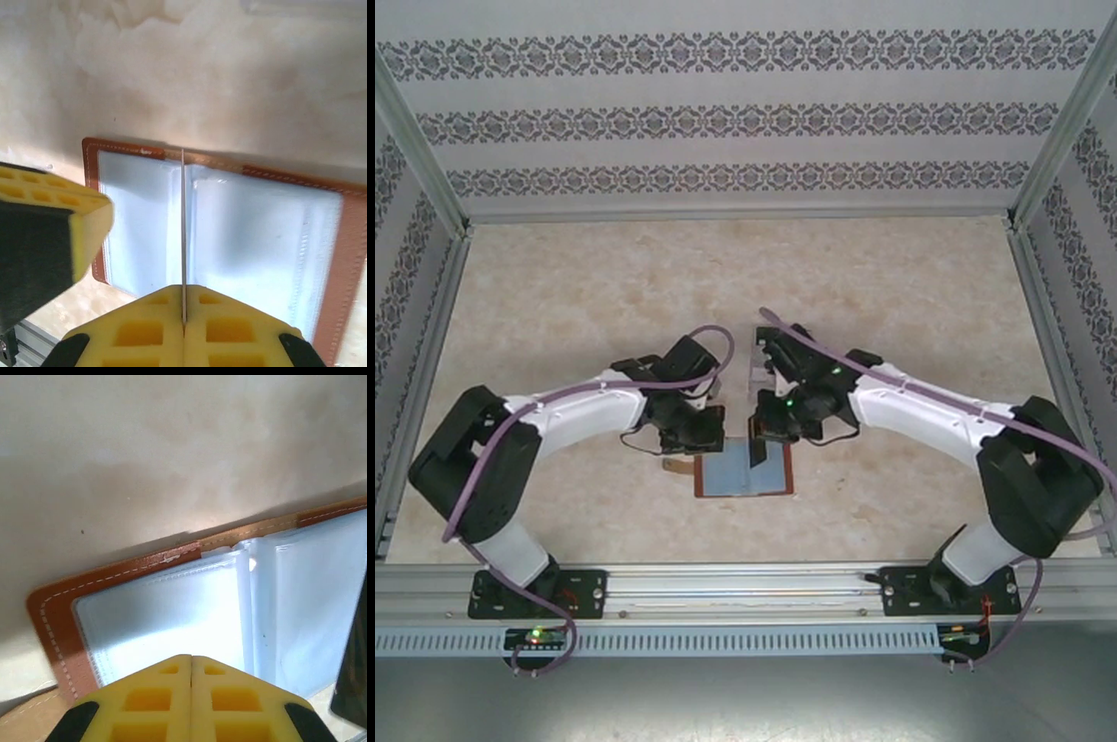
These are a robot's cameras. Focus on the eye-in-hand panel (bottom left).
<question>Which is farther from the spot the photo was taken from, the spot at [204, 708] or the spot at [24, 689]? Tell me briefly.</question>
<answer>That would be the spot at [24, 689].</answer>
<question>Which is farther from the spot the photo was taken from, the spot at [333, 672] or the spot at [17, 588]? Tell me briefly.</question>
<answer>That would be the spot at [333, 672].</answer>
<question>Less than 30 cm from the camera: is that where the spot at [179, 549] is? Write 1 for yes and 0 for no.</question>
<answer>1</answer>
